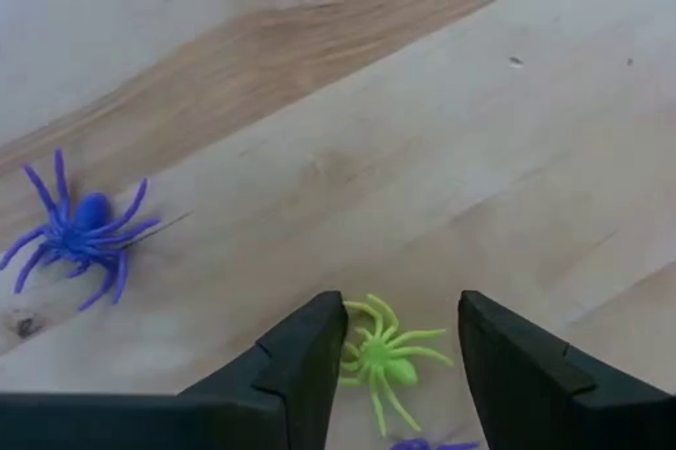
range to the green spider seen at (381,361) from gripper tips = 1.4 centimetres
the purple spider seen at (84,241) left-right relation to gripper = left
